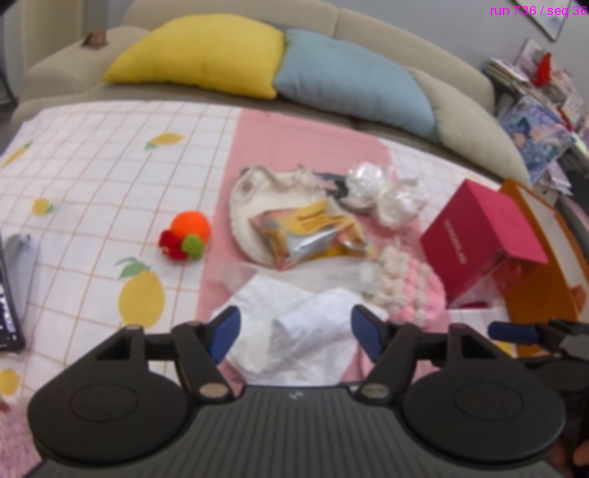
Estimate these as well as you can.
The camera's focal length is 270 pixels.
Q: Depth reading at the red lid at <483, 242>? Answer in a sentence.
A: The red lid at <483, 242> sits 24.1 centimetres from the camera.
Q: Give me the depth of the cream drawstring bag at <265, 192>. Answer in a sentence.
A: The cream drawstring bag at <265, 192> sits 32.5 centimetres from the camera.
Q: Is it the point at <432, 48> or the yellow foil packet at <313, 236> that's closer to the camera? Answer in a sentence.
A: Comparing the point at <432, 48> and the yellow foil packet at <313, 236>, the smaller distance from the camera belongs to the yellow foil packet at <313, 236>.
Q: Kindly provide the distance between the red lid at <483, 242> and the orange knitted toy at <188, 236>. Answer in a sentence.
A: distance from the red lid at <483, 242> to the orange knitted toy at <188, 236> is roughly 29.5 centimetres
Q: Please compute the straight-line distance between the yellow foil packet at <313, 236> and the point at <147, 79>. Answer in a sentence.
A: Going straight from the yellow foil packet at <313, 236> to the point at <147, 79> covers 55.6 centimetres.
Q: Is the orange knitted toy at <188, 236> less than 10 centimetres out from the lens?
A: No
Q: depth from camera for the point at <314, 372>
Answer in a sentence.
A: The point at <314, 372> is at a depth of 20.6 centimetres.
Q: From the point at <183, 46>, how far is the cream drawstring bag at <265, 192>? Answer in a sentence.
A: The actual distance between the point at <183, 46> and the cream drawstring bag at <265, 192> is close to 44.8 centimetres.
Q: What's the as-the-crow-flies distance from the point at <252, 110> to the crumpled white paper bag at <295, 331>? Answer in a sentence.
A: The actual distance between the point at <252, 110> and the crumpled white paper bag at <295, 331> is close to 44.3 centimetres.
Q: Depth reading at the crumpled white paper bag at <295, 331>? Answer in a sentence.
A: The camera sees the crumpled white paper bag at <295, 331> at a depth of 18.4 centimetres.
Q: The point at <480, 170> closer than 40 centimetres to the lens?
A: No
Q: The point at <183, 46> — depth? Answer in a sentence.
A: The point at <183, 46> sits 44.6 centimetres from the camera.
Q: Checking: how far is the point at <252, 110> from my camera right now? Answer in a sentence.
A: The point at <252, 110> lies at roughly 47.8 centimetres from the camera.
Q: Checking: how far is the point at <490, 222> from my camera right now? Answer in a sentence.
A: Seen from the camera, the point at <490, 222> lies at a depth of 23.2 centimetres.
